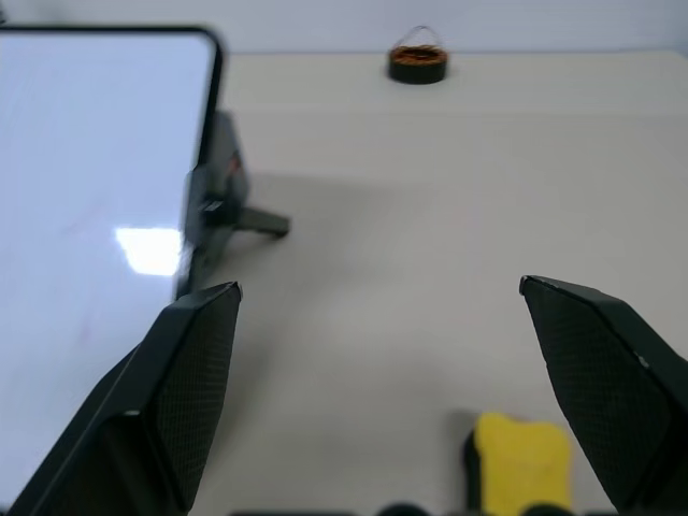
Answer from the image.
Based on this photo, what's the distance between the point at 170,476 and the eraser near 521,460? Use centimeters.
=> Just about 14.8 centimeters.
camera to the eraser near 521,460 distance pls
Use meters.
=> Looks like 0.165 meters.
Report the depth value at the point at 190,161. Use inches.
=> The point at 190,161 sits about 7.2 inches away.
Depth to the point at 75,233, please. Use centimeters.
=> 18.1 centimeters from the camera.
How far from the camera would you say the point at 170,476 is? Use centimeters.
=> The point at 170,476 sits about 6.4 centimeters away.
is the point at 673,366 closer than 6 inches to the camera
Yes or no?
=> Yes
